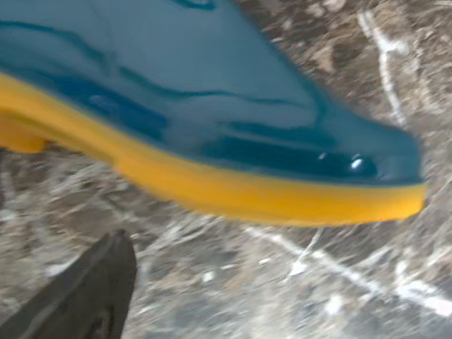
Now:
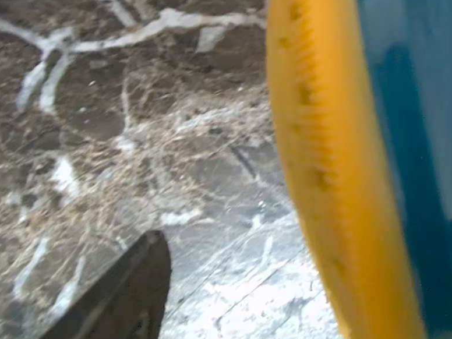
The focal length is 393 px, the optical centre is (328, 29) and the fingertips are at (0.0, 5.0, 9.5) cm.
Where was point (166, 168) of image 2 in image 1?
[46, 227]
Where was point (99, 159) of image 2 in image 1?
out of view
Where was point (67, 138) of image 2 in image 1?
out of view
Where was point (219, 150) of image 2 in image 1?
[91, 200]
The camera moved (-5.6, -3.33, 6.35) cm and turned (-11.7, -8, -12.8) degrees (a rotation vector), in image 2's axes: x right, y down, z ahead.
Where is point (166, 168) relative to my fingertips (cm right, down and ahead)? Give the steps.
In image 1: (46, 227)
Lens distortion: small
With the camera's turn undone = (46, 227) rotated by (11.7, 8, 12.8) degrees = (112, 73)
Disparity in y = 73 - 168 = -95 px
Pixels from centre = 73 - 29 = 44 px
Depth = (focal length · move down - pixels from centre · move ahead) / disparity = (393 · (-3.33) - 44 · 6.35) / (-95) = (-1308.69 - 279.4) / (-95) = -1588.09 / (-95) = 16.7 cm
Right of the camera ≈ -6.9 cm
Down from the camera ≈ 5.6 cm
From the fingertips = (right, down, depth) - fingertips = (-6.9, 5.6, 16.7) - (0.0, 5.0, 9.5) = (-6.9, 0.6, 7.2) cm
Would closing now pinch that exact spot? no
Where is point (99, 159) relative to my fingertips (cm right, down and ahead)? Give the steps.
In image 1: out of view, so can't triangulate
Depth by eye ≈ 15.4 cm
Right of the camera ≈ -9.0 cm
Down from the camera ≈ 4.8 cm
From the fingertips = (right, down, depth) - fingertips = (-9.0, 4.8, 15.4) - (0.0, 5.0, 9.5) = (-9.0, -0.2, 5.9) cm
Would closing now pinch that exact spot? no
